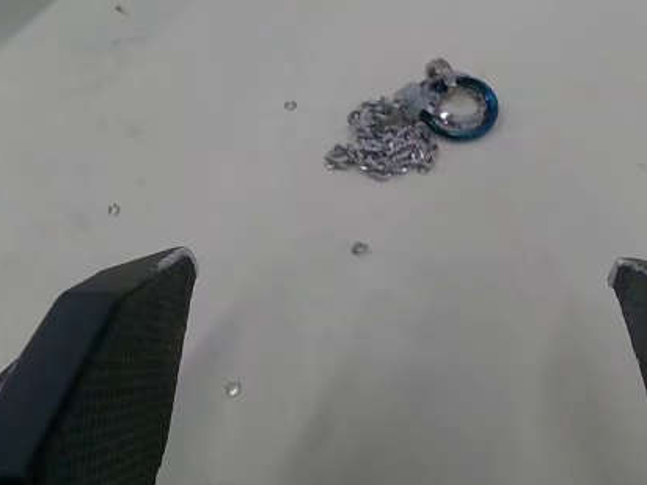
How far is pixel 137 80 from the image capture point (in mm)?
190

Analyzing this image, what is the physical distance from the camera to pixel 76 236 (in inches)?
6.20

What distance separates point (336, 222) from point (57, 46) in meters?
0.121

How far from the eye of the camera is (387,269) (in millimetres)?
142

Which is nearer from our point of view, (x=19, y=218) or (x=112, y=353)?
(x=112, y=353)

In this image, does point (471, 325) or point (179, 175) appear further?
point (179, 175)

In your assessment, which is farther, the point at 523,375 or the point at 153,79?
the point at 153,79

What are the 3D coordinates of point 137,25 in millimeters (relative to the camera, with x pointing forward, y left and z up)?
(206, 62, 72)

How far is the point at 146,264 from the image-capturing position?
0.094 metres

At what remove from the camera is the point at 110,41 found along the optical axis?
0.665 feet

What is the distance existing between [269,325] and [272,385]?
0.045 feet

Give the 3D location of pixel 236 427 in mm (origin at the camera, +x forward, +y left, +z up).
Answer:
(126, 17, -37)

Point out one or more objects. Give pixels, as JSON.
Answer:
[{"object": "chain", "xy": [410, 127]}]

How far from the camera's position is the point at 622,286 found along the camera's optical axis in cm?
9.9

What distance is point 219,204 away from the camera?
0.158m

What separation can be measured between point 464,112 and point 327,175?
0.041 meters

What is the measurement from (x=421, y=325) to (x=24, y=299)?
0.306 ft

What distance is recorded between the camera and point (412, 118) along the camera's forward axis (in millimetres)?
163
